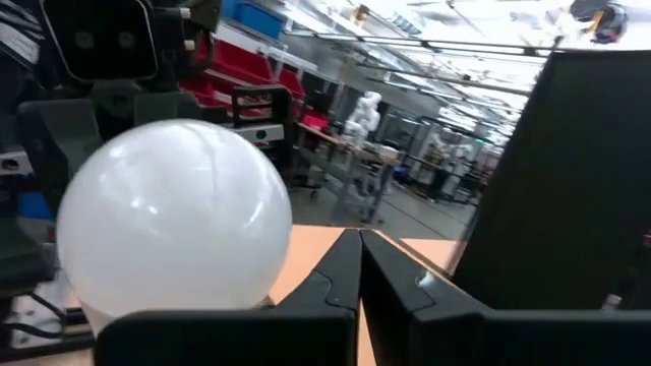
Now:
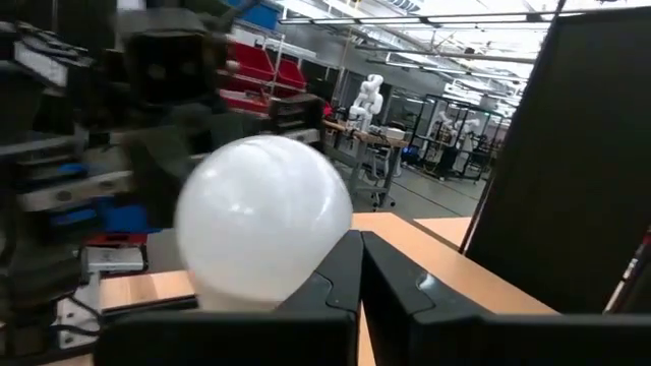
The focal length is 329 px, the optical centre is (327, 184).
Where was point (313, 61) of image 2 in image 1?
[314, 73]
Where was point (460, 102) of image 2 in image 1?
[454, 126]
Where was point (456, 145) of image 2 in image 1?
[447, 169]
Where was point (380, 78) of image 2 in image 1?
[378, 96]
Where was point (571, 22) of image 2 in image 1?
[567, 59]
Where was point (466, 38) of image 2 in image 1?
[464, 65]
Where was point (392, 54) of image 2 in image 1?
[391, 74]
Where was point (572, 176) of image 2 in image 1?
[559, 208]
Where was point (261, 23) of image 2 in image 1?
[265, 32]
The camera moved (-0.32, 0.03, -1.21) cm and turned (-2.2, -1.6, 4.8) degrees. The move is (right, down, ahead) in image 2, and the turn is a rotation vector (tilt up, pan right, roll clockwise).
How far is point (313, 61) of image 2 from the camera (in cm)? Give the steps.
Same point in image 1: (314, 73)
Lens distortion: small
Corrected for the turn = (314, 73) rotated by (2.2, 1.6, -4.8) degrees = (313, 60)
Disparity in y = 60 - 61 = -1 px, too small to triangulate
Estimated depth ≈ 481.5 cm
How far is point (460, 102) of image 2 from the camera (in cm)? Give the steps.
Same point in image 1: (454, 126)
Lens distortion: small
Corrected for the turn = (454, 126) rotated by (2.2, 1.6, -4.8) degrees = (460, 101)
Disparity in y = 101 - 102 = -1 px, too small to triangulate
Estimated depth ≈ 572.7 cm
